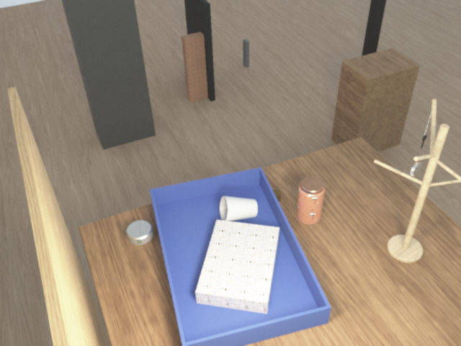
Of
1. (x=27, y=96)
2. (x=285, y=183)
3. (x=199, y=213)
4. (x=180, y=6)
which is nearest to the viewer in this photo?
(x=199, y=213)

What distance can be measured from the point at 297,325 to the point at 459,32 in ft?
13.05

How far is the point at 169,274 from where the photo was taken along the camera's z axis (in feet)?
4.46

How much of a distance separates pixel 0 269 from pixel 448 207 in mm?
2427

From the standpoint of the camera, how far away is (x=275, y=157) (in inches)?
120.37

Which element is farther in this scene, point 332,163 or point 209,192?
point 332,163

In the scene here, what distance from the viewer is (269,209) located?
5.397 ft

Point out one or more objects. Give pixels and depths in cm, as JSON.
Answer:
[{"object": "can", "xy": [140, 232], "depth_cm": 154.1}, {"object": "jar", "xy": [310, 200], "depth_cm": 151.4}]

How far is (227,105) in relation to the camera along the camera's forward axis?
3.53 meters

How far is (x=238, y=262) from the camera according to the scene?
4.617 feet

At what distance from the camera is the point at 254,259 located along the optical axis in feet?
4.63

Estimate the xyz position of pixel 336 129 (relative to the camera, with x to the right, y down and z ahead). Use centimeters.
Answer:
(68.3, -28.2, 308.8)

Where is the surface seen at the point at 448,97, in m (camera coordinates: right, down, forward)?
(1.612, -0.557, 3.533)

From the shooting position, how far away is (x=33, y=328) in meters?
2.17

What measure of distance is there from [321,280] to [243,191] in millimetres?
447

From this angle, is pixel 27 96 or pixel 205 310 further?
pixel 27 96

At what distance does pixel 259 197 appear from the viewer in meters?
1.69

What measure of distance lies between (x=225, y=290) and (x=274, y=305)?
14.9 centimetres
